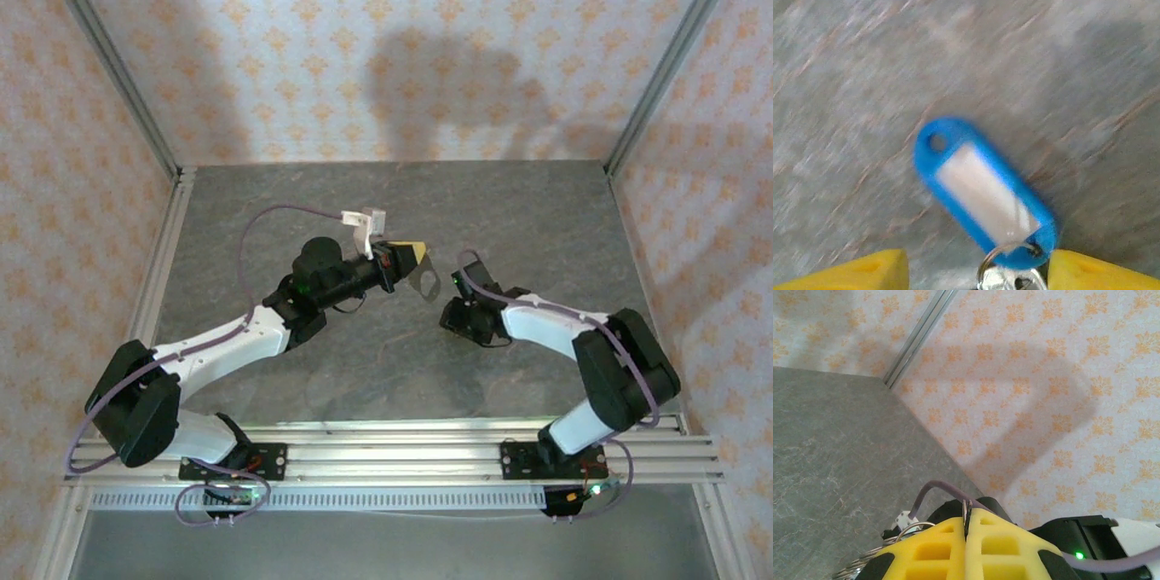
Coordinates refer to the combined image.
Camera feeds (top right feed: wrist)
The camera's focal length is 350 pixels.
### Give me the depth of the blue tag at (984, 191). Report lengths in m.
About 0.096 m

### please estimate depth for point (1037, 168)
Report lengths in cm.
About 9.1 cm

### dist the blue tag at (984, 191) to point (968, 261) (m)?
About 0.024 m

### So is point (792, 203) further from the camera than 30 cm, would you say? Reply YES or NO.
NO

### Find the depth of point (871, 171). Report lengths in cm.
About 11.1 cm

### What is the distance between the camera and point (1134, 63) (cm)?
About 7.8 cm

